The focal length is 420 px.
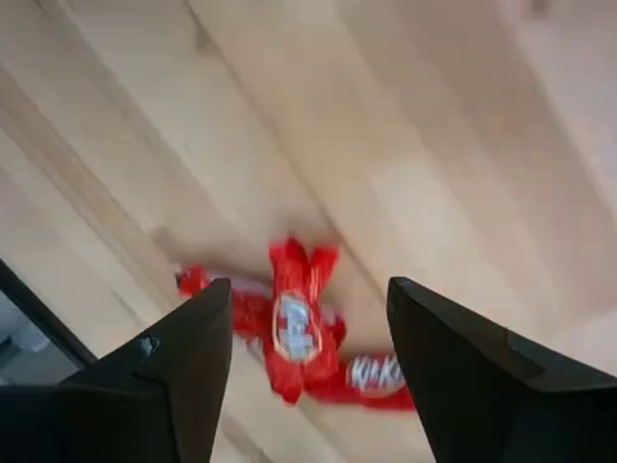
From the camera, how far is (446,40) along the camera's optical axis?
148mm

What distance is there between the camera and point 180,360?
6.2cm

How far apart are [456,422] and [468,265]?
116 millimetres

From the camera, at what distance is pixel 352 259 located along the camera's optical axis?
0.635 feet

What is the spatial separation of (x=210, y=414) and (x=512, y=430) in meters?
0.052

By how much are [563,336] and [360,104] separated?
0.135m

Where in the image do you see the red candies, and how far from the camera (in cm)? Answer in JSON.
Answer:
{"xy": [297, 331], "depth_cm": 18.1}

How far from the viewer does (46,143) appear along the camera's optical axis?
198 mm

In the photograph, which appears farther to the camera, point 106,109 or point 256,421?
point 256,421

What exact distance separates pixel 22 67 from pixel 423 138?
0.596ft

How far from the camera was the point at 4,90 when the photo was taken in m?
0.190

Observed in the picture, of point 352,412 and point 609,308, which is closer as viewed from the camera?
point 609,308

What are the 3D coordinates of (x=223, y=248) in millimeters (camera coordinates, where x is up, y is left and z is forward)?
(-8, 43, 205)

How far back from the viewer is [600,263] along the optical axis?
6.79 inches

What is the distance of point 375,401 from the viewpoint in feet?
0.669

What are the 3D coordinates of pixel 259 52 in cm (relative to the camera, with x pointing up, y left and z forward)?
(7.0, 1.9, 16.1)

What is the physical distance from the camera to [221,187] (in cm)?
19.0

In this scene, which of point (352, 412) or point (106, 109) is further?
point (352, 412)
